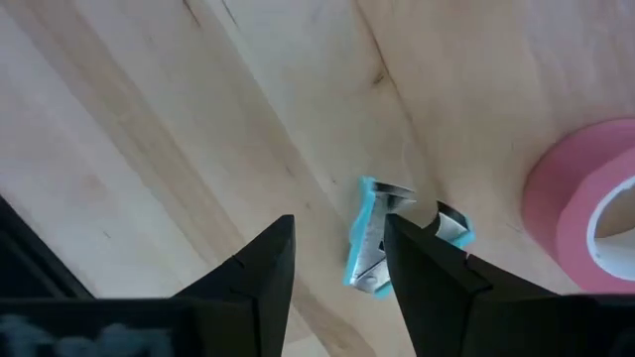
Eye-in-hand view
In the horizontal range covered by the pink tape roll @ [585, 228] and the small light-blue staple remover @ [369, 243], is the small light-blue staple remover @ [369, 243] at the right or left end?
left

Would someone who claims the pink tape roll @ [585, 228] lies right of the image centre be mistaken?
no

